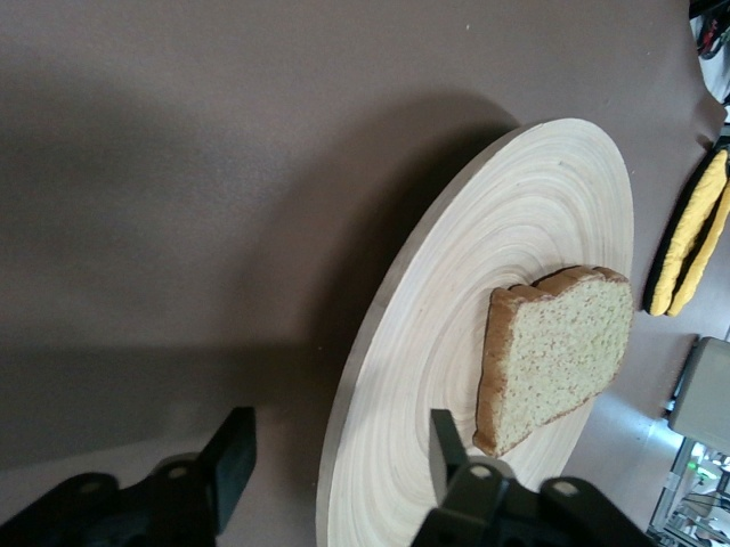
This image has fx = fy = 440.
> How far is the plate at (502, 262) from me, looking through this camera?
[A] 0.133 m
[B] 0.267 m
B
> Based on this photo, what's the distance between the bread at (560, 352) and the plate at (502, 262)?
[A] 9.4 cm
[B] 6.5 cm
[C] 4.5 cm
A
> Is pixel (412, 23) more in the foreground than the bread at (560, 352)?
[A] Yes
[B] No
A
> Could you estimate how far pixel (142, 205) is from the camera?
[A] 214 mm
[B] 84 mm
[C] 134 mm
C
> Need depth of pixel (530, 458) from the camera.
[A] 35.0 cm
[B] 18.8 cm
A
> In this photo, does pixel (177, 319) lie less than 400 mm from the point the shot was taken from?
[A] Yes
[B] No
A
